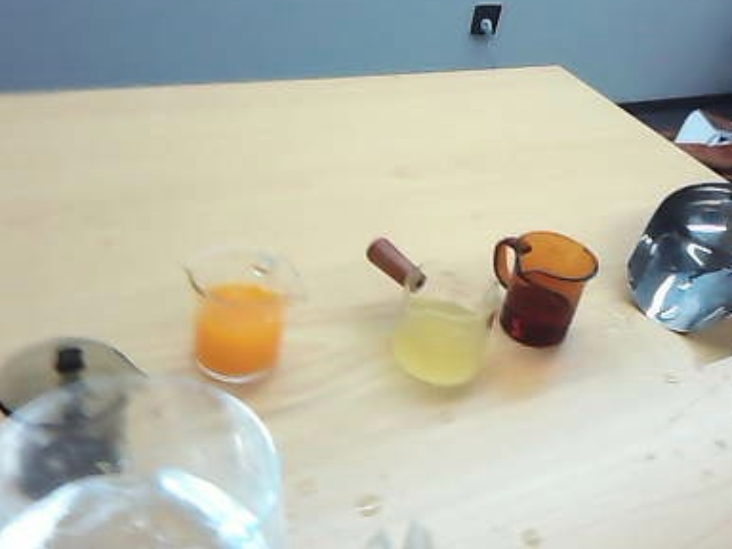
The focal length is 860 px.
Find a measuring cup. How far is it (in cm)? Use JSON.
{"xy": [542, 265], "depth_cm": 59.8}
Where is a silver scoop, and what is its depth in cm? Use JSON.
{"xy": [704, 264], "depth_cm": 68.5}
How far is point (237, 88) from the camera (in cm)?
83.4
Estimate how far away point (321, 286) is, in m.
0.603
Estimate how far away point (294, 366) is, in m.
0.530
